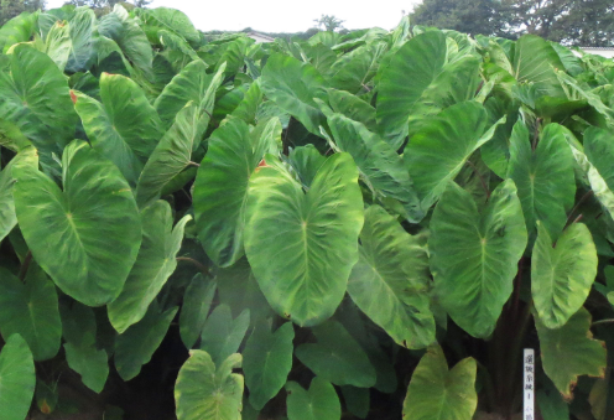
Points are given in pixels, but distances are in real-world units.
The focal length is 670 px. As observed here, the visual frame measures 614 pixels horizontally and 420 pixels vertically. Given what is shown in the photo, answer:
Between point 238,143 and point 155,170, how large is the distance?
263 millimetres

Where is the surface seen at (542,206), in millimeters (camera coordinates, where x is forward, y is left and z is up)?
(1829, -611, 10)

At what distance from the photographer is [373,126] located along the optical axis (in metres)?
2.17

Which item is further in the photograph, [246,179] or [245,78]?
[245,78]

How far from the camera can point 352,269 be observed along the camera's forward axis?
167 centimetres

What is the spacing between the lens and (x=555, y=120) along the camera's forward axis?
7.03 ft

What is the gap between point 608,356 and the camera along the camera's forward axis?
208 cm

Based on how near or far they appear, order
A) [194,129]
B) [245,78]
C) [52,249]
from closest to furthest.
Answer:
[52,249]
[194,129]
[245,78]

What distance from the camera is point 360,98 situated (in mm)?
2320

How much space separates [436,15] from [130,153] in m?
42.4

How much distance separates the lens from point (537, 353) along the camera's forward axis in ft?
6.97

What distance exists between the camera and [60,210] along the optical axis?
160cm

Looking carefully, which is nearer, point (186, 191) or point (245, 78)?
point (186, 191)

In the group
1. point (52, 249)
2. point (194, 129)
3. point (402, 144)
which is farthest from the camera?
point (402, 144)

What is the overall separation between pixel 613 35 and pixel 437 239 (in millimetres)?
38344

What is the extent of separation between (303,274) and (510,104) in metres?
0.95

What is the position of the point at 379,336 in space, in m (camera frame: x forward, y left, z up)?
(1.98, -0.21, -0.36)

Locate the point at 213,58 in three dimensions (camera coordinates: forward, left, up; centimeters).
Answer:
(293, 41, 66)

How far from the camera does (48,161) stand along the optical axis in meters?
1.88

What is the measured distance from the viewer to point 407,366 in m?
2.06

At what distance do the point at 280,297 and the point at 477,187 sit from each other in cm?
77

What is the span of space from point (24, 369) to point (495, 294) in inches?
45.5

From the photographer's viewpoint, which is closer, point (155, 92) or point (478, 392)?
point (478, 392)
